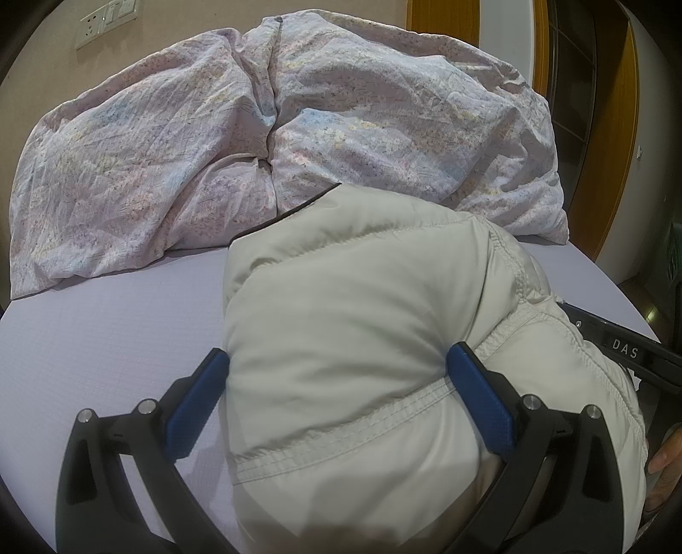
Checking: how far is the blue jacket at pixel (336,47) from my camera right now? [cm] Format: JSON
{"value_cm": null}
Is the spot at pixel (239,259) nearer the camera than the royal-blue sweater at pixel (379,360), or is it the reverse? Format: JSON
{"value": null}
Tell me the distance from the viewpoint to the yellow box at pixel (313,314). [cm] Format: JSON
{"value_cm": null}
